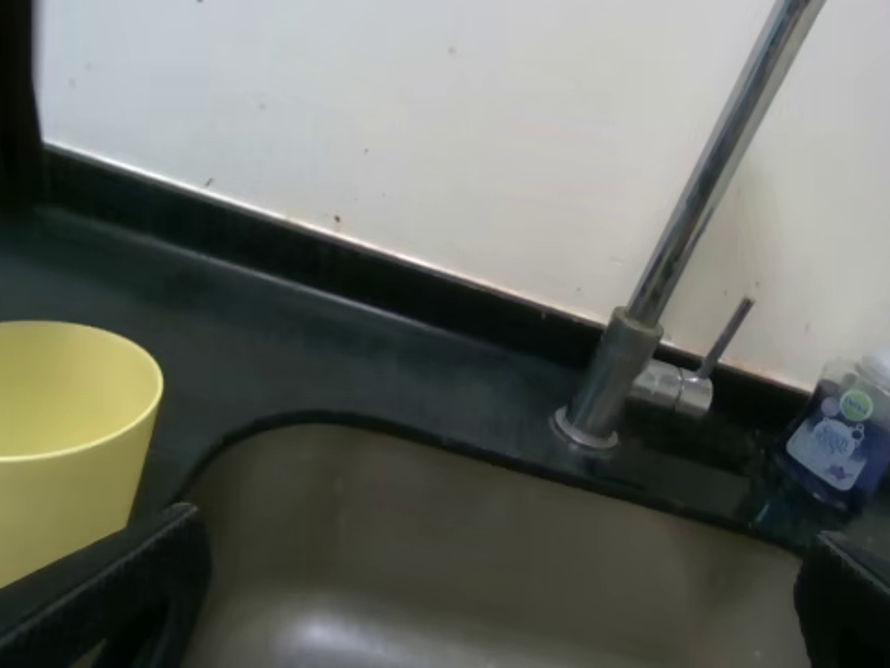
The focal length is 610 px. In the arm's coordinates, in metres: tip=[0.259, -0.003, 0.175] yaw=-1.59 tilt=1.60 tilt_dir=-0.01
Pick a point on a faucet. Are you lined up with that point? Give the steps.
Faucet: at (692, 221)
Where the gripper would land if lowered straight down: below the image
Gap right in the image: about 0.111 m
Gap up in the image: about 0.288 m
Image right, in the arm's axes = (cos(yaw), sin(yaw)) = (cos(-1.59), sin(-1.59)) = (-0.019, -1.000)
Image up, in the arm's axes = (-sin(yaw), cos(yaw)) = (1.000, -0.019)
Move = gap right * image right + gap up * image up = 0.111 * (-0.019, -1.000) + 0.288 * (1.000, -0.019) = (0.286, -0.116) m
New position = tip + move = (0.259, -0.003) + (0.286, -0.116) = (0.545, -0.119) m
Distance to move = sqrt(0.286^2 + (-0.116)^2) = 0.309 m
Lined up (within 0.02 m)? 0.309 >= 0.02, so no
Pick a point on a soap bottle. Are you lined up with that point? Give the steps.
Soap bottle: at (859, 418)
Where the gripper would land if lowered straight down: below the image
Gap right in the image: about 0.292 m
Gap up in the image: about 0.298 m
Image right, in the arm's axes = (cos(yaw), sin(yaw)) = (cos(-1.59), sin(-1.59)) = (-0.019, -1.000)
Image up, in the arm's axes = (-sin(yaw), cos(yaw)) = (1.000, -0.019)
Move = gap right * image right + gap up * image up = 0.292 * (-0.019, -1.000) + 0.298 * (1.000, -0.019) = (0.292, -0.298) m
New position = tip + move = (0.259, -0.003) + (0.292, -0.298) = (0.551, -0.301) m
Distance to move = sqrt(0.292^2 + (-0.298)^2) = 0.417 m
Lined up (within 0.02 m)? 0.417 >= 0.02, so no
